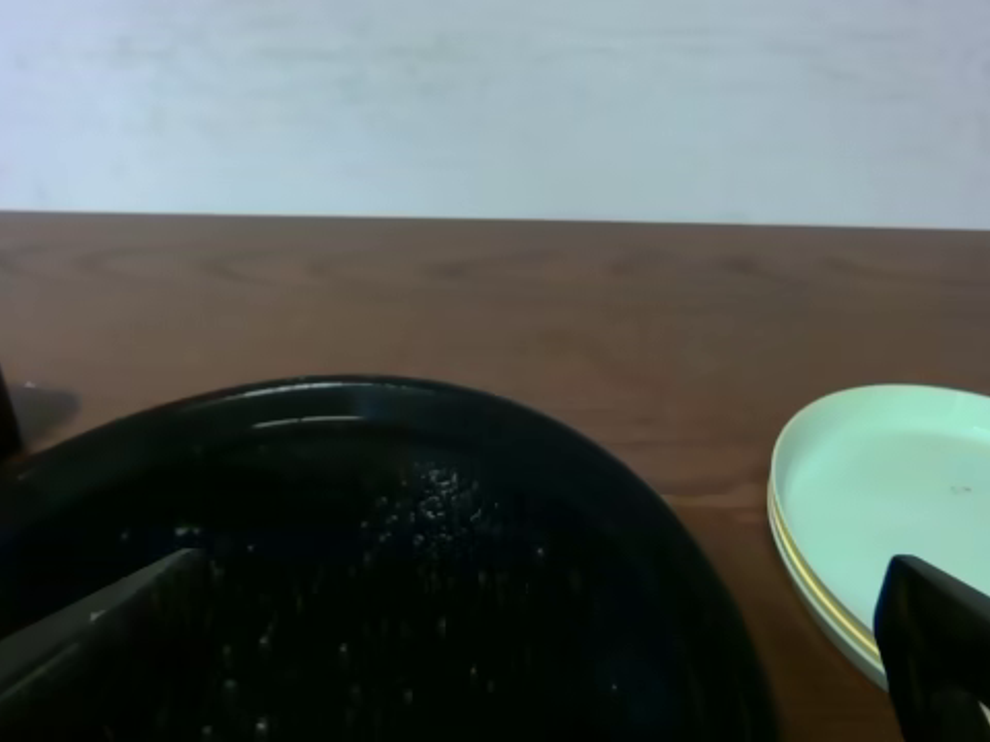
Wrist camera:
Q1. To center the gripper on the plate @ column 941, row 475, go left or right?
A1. Right.

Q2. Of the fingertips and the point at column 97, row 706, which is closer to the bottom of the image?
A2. The point at column 97, row 706.

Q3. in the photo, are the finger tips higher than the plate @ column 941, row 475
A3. No.

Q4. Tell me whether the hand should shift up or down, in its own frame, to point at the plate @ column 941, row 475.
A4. Down.

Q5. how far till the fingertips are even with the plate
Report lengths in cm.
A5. 19.7 cm.

